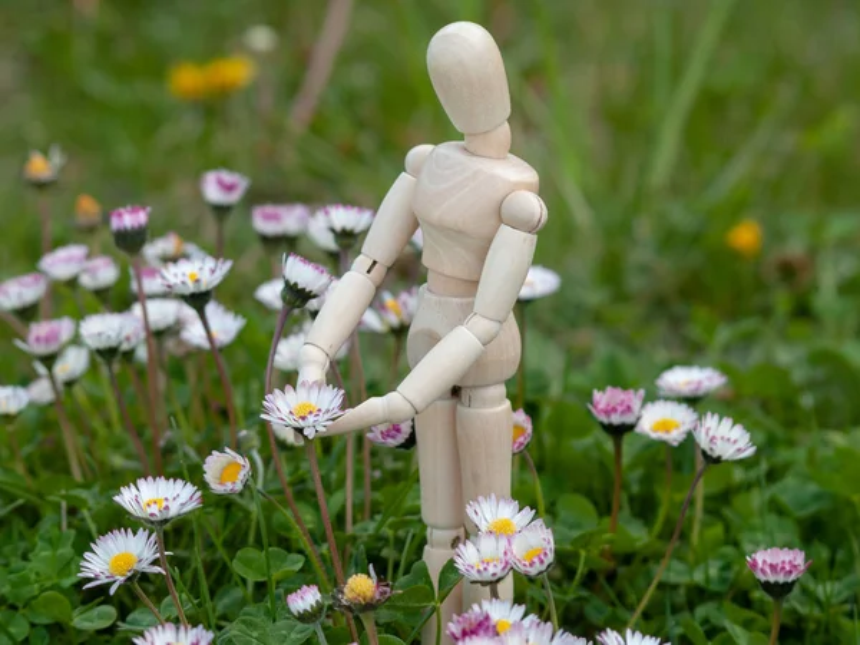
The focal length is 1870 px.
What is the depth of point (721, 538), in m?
0.574
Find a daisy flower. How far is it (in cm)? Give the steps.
Position in the image: (159, 499)
Edges: (113, 499), (202, 498)
Size in pixels = √((202 - 113)² + (499 - 498)²) = 89 px
Physical size ≈ 2.2 cm
Depth = focal length × physical size / size in pixels = 1870 × 2.2 / 89 = 46.2 cm
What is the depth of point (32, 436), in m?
0.625
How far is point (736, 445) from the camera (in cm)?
49.9
